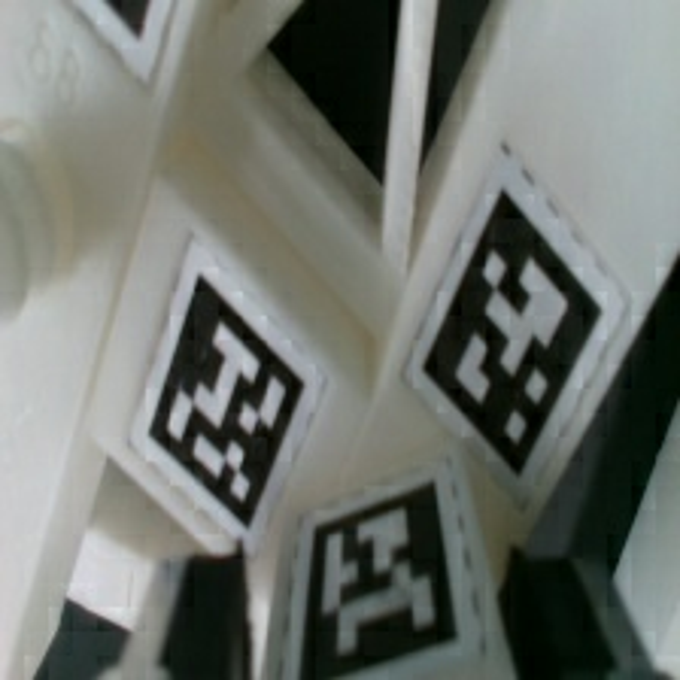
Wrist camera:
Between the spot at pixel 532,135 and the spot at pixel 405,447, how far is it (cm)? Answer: 3.4 cm
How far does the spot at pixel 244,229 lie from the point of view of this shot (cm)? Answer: 7.8 cm
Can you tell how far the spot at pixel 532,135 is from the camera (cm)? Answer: 6.9 cm
